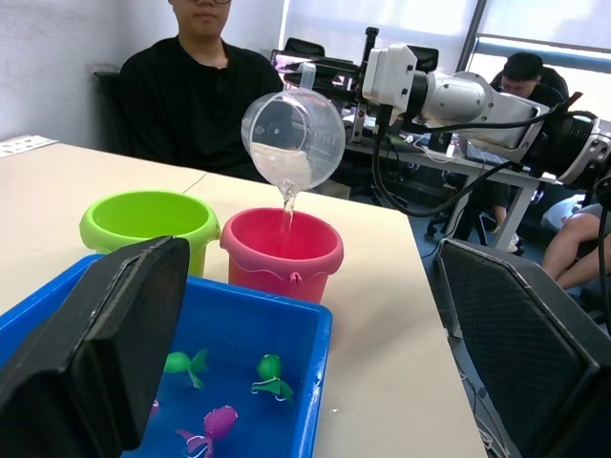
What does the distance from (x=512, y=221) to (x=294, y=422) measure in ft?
3.923

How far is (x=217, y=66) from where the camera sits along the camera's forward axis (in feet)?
3.174

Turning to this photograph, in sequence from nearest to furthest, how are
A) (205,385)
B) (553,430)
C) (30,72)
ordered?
(553,430) < (205,385) < (30,72)

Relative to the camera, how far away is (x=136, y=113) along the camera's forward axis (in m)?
0.921

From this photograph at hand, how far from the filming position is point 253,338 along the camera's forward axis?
28.6 cm

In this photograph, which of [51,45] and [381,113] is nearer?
[381,113]

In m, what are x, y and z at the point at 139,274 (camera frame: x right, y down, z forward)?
(-0.030, 0.009, 0.070)

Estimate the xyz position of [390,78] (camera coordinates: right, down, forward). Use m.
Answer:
(0.078, -0.131, 0.328)

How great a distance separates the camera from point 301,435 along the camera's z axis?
0.195 m

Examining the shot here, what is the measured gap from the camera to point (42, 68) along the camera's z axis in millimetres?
768

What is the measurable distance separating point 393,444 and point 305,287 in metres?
0.136

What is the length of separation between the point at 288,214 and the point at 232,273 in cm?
8.2

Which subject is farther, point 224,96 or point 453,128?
point 224,96

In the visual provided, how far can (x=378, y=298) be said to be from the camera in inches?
17.53

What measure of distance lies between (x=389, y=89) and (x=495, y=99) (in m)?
0.112

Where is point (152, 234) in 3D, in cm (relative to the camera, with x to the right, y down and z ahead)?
(-15.9, 0.7, 39.6)

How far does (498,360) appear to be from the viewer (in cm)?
7.5

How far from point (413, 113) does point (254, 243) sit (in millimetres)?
207

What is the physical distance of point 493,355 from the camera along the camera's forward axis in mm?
77

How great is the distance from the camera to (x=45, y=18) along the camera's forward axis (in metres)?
0.753

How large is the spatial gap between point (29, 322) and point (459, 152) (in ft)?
4.106

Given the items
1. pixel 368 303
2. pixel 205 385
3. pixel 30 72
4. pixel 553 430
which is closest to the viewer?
pixel 553 430

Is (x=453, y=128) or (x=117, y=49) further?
(x=117, y=49)
